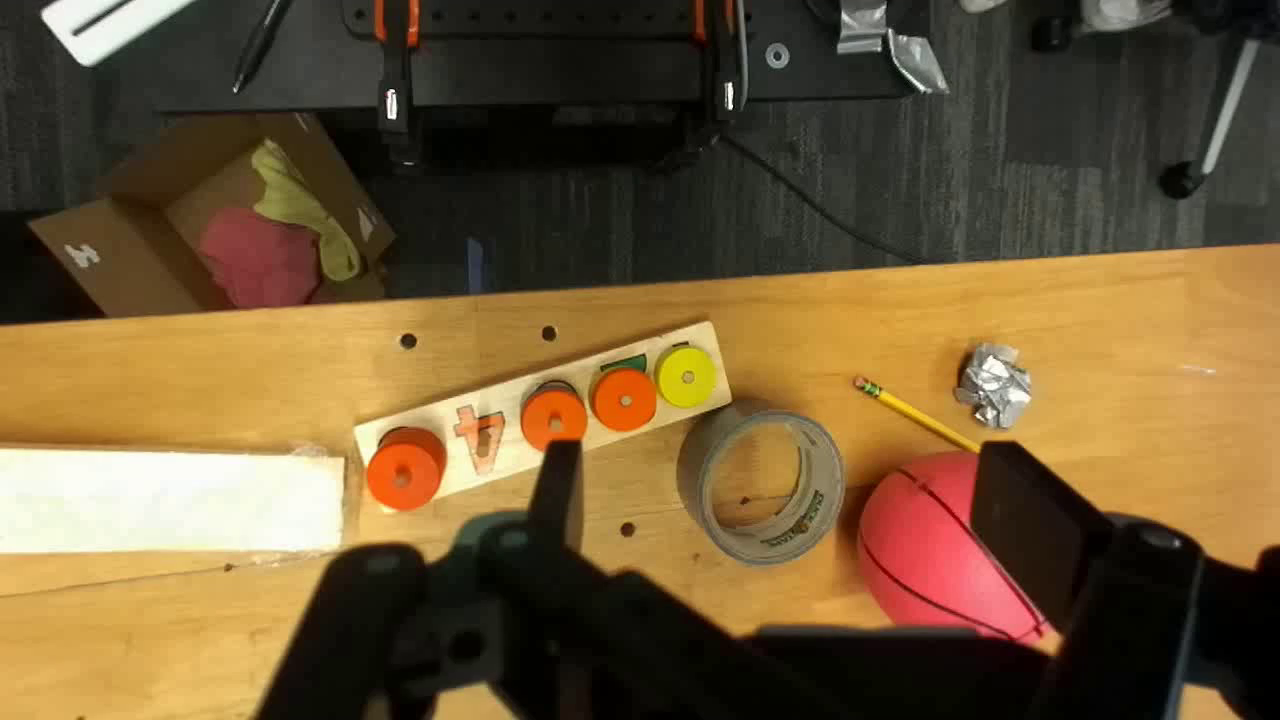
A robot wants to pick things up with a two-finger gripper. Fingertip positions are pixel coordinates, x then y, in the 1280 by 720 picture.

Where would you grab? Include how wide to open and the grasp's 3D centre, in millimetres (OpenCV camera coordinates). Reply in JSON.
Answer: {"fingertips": [[650, 447], [735, 474]], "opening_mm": 56, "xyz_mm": [30, 58, 440]}

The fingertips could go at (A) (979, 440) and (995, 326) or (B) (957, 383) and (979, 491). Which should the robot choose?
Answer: A

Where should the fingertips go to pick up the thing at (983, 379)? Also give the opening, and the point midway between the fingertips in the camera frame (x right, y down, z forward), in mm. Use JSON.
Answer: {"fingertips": [[981, 318], [991, 445]], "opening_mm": 87, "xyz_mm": [230, 13, 492]}

